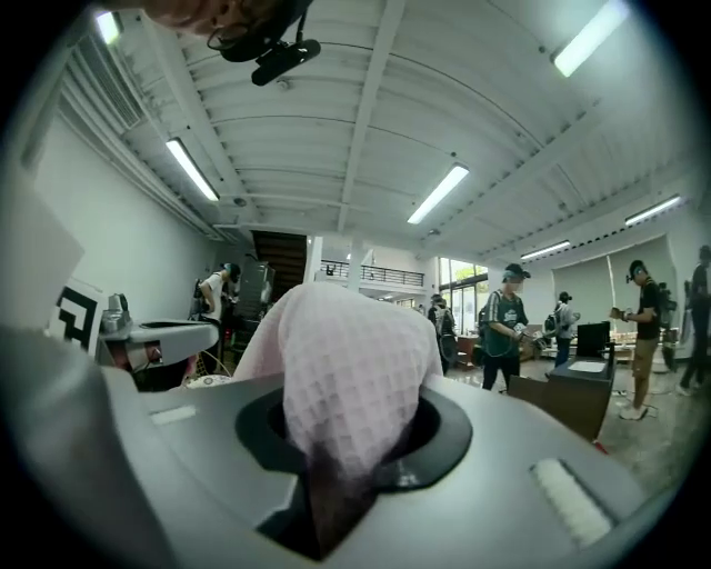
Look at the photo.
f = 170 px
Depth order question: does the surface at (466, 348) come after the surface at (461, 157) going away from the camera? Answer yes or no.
yes
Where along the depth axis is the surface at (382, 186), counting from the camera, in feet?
about 6.9 ft
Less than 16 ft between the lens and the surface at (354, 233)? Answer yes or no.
yes
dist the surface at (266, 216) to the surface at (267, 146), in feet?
about 5.5 ft
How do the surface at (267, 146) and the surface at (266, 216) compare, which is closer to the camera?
the surface at (267, 146)
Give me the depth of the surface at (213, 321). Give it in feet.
about 5.6 ft
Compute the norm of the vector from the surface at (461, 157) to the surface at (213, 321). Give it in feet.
about 11.6 ft
